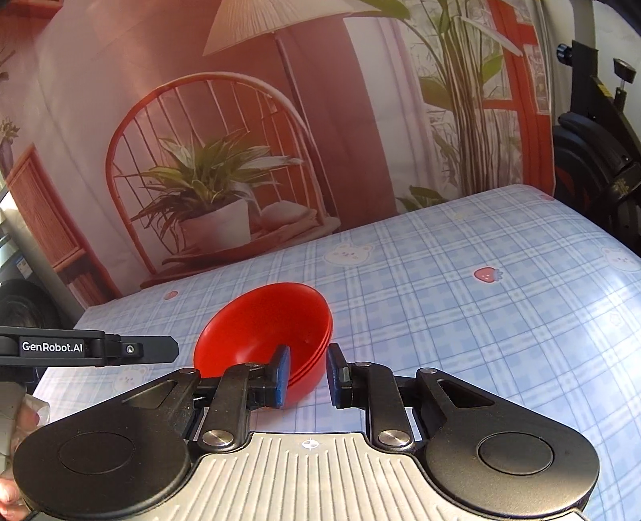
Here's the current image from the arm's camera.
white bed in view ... no
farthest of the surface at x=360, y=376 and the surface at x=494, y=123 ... the surface at x=494, y=123
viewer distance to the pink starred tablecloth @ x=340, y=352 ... not found
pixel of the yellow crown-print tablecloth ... yellow crown-print tablecloth not visible
